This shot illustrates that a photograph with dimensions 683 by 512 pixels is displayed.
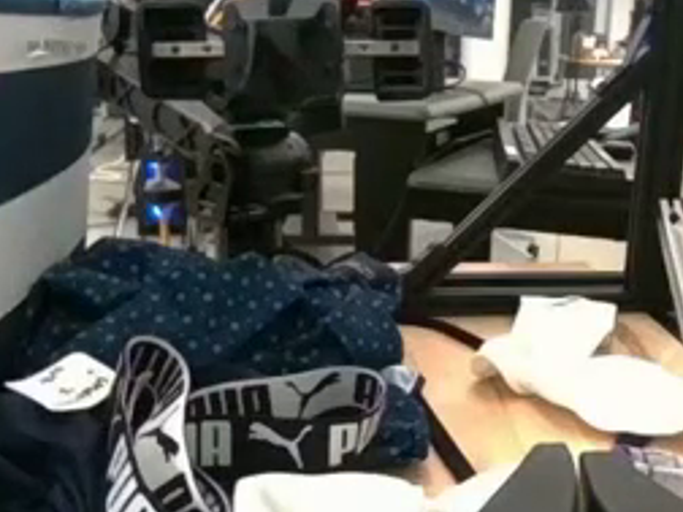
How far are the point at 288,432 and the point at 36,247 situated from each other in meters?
0.22

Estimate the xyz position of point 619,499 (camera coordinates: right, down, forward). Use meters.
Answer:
(0.028, 0.025, 0.084)

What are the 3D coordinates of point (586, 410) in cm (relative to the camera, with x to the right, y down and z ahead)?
(18.5, 11.6, 63.6)

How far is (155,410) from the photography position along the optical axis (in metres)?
0.43

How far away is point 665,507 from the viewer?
0.263ft

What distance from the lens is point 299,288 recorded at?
65.1cm

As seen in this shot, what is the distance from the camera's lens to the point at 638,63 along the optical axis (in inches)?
31.50

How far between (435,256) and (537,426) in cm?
31.8

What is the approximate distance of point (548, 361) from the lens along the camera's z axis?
71.6 centimetres

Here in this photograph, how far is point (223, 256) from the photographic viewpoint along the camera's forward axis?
0.75 m

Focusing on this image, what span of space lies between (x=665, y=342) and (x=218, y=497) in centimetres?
53.7

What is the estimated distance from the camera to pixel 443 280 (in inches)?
37.61

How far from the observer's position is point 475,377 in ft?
2.44

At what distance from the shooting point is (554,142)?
2.858 feet

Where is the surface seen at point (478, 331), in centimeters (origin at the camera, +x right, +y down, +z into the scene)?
(13.8, 7.5, 86.3)

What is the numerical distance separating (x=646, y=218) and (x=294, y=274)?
0.38 metres
